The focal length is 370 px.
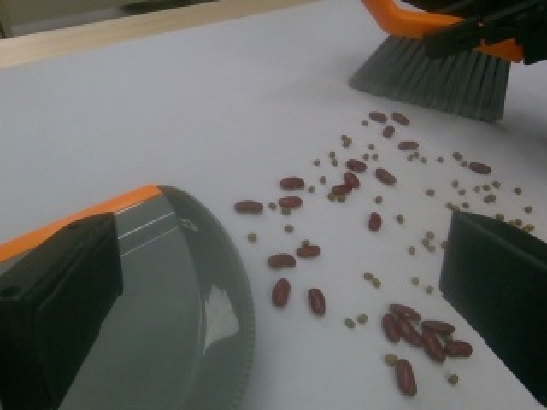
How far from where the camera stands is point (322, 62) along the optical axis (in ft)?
1.312

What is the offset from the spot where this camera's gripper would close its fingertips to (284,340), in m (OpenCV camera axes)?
(0.005, 0.059, 0.068)

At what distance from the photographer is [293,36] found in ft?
1.426

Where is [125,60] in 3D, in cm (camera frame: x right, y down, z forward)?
(-13.9, -13.5, 33.7)

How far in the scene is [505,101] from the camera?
392mm

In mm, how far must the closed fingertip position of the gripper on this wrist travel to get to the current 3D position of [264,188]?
140

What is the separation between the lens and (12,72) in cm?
29.4

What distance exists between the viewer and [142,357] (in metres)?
0.162

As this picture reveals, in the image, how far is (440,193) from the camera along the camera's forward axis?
28.0 centimetres

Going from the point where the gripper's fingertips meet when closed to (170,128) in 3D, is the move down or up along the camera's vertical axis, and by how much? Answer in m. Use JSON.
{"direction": "up", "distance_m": 0.066}

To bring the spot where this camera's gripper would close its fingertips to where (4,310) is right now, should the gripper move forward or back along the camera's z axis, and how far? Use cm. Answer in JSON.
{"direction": "back", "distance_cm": 6.0}

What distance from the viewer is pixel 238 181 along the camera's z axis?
9.93 inches

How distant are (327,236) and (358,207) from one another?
0.038 metres

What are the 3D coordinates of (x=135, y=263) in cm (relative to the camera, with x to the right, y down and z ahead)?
(-7.3, 3.1, 19.2)

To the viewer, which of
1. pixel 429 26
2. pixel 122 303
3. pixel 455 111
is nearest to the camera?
pixel 122 303

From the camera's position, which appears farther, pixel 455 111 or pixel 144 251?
pixel 455 111

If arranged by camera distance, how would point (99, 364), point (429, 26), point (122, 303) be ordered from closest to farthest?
point (99, 364)
point (122, 303)
point (429, 26)

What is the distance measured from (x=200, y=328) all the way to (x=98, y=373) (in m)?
0.048

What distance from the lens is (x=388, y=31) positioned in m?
0.331

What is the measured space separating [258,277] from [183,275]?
0.041 m

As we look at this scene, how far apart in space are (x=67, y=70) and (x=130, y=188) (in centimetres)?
16.1

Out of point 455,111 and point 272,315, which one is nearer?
point 272,315

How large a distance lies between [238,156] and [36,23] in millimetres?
1387

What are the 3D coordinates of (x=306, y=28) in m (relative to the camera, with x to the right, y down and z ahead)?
(0.040, -0.216, 0.457)

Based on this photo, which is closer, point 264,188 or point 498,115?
point 264,188

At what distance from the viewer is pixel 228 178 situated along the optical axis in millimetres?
253

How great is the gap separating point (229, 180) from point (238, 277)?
98 millimetres
